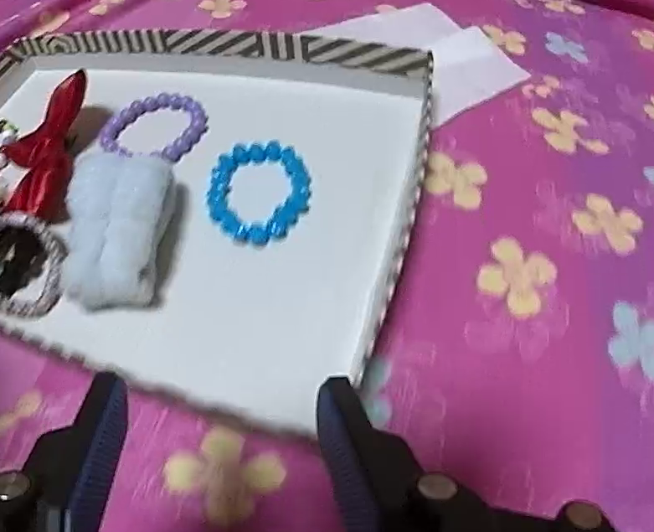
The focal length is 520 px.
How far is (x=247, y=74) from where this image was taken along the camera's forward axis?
12.88 inches

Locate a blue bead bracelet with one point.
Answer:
(260,193)

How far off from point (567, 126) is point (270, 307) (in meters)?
0.224

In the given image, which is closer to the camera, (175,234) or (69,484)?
(69,484)

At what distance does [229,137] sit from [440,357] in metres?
0.177

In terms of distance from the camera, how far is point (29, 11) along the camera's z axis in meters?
0.407

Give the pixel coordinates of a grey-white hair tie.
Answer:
(17,270)

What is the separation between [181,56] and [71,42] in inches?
3.90

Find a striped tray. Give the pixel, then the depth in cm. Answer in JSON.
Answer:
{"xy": [205, 44], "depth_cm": 31.5}

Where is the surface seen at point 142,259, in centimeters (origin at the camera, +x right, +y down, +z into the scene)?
(-8.0, -0.3, 21.4)

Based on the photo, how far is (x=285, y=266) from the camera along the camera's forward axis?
242mm

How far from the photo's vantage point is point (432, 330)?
8.77 inches

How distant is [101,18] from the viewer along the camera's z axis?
0.395m

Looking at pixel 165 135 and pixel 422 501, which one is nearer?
pixel 422 501

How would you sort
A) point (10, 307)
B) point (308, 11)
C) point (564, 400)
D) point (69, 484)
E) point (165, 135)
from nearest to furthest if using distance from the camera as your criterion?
point (69, 484) < point (564, 400) < point (10, 307) < point (165, 135) < point (308, 11)

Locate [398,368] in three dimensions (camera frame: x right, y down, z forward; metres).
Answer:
(0.031, 0.043, 0.213)

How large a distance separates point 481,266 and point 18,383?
23.1 cm

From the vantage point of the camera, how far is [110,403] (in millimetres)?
101

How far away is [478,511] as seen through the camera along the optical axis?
0.075 metres

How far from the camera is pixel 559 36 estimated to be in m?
0.365
